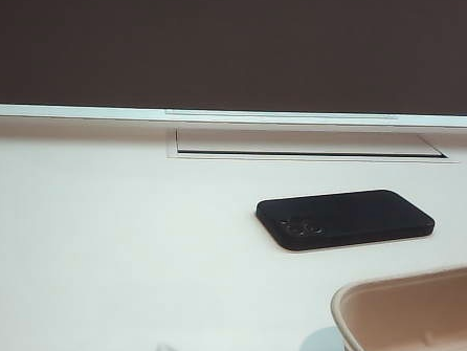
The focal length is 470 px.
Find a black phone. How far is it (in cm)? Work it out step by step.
Position in the image: (345, 218)
Edge pixels: (265, 227), (426, 213)
Size in pixels = sqrt((426 - 265)**2 + (227 - 213)**2) = 162 px
Actual size ~ 17.0 cm
Depth = focal length * actual size / size in pixels = 470 * 17.0 / 162 = 49.3 cm
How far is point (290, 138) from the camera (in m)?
0.698
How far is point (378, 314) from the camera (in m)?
0.320
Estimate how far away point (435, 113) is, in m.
0.753
